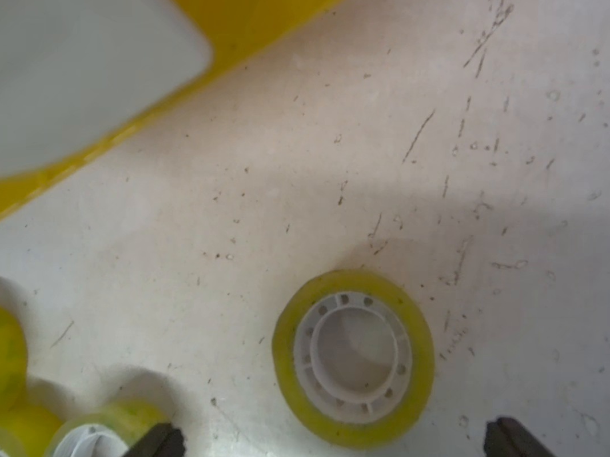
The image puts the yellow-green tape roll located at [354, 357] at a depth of thirteen centimetres.
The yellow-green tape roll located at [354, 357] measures five centimetres across.
